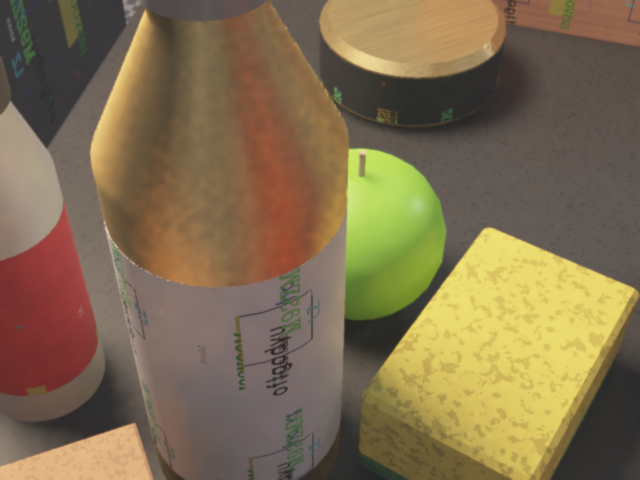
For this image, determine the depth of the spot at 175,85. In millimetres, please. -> 197 mm
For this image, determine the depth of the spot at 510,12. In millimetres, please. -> 485 mm
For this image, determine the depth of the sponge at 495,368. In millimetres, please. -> 291 mm
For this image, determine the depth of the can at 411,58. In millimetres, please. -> 410 mm
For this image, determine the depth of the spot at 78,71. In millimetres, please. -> 940 mm
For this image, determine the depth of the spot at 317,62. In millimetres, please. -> 468 mm
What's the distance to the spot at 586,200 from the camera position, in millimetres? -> 399 mm
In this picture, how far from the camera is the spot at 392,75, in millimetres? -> 408 mm
